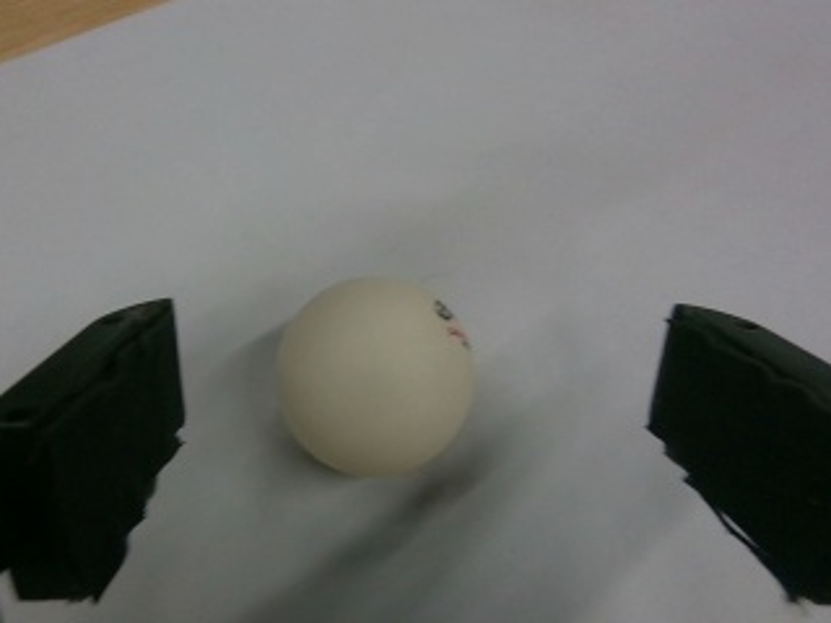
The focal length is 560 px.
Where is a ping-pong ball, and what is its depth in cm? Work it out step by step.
Location: (375, 375)
Edge pixels: (376, 276), (376, 476)
Size in the image = 476 - 276 = 200 px
True size ≈ 3.7 cm
Distance from the camera = focal length * true size / size in the image = 560 * 3.7 / 200 = 10.4 cm
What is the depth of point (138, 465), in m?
0.079
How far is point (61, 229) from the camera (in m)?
0.148
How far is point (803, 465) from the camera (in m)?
0.066
